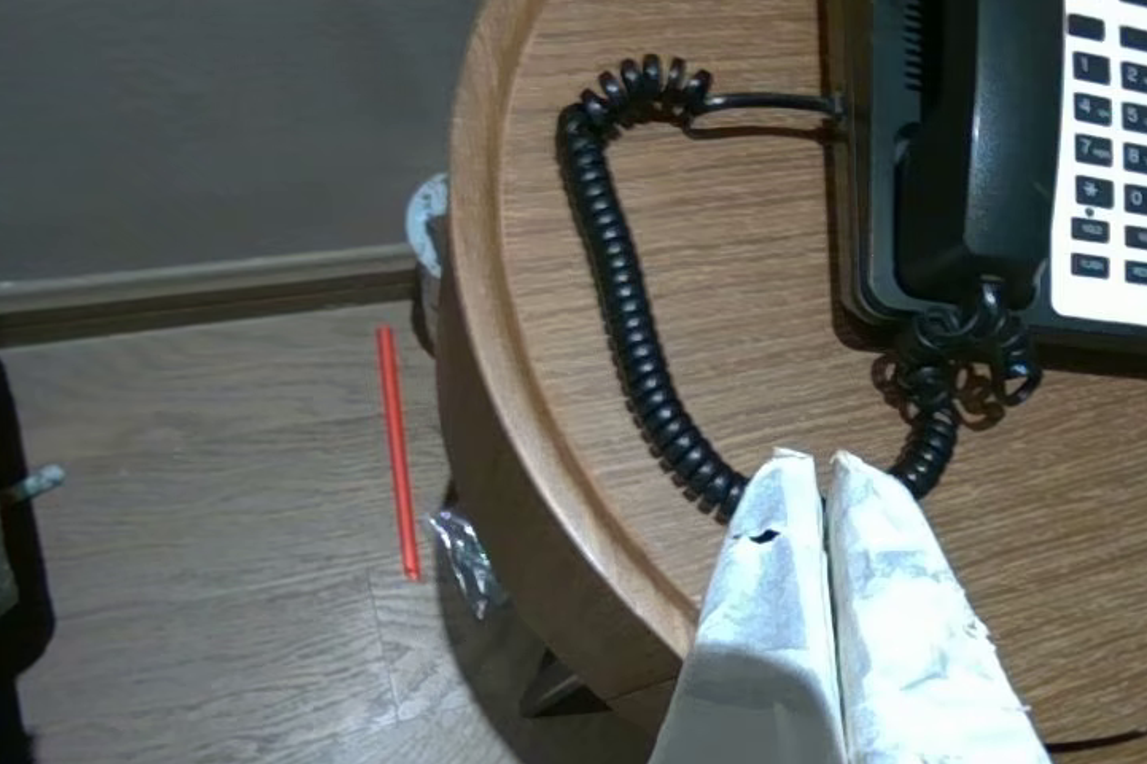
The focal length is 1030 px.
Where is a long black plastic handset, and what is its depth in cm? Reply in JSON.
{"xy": [979, 156], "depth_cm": 31.9}
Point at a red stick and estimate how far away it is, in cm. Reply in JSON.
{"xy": [384, 331], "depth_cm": 93.4}
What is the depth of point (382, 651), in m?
0.870
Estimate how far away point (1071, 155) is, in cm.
36.4
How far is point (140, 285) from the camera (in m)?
0.827
